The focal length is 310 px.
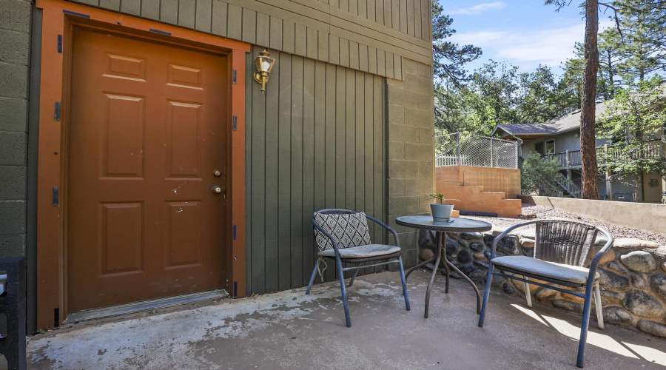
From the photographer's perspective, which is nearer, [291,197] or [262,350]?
[262,350]

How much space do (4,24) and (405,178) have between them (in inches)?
126

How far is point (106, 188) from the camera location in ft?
6.91

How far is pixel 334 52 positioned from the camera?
2.89 meters

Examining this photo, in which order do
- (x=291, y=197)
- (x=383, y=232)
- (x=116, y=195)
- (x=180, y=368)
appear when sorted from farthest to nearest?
(x=383, y=232), (x=291, y=197), (x=116, y=195), (x=180, y=368)

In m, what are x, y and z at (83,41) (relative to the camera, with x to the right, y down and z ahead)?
(-1.67, -0.97, 2.06)

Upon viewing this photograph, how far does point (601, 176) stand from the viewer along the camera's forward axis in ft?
43.1

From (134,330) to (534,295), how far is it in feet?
9.15

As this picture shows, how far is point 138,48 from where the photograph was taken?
2221 mm

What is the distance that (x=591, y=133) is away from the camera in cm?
745

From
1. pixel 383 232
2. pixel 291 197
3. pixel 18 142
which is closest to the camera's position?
pixel 18 142

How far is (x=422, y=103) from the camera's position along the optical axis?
3.50m

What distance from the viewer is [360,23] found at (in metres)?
3.06

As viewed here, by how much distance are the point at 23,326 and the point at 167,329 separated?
776mm

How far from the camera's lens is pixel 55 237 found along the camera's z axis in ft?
6.08

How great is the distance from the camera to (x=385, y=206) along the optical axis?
3221mm

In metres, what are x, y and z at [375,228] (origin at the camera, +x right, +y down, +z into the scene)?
(0.44, 0.44, 3.14)

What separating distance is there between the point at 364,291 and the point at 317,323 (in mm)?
725

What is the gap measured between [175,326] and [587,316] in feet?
7.63

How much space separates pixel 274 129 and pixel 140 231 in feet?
4.13

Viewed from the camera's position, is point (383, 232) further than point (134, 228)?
Yes

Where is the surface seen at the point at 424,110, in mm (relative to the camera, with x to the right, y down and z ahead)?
(1042, -848, 3508)

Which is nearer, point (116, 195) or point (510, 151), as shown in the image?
point (116, 195)
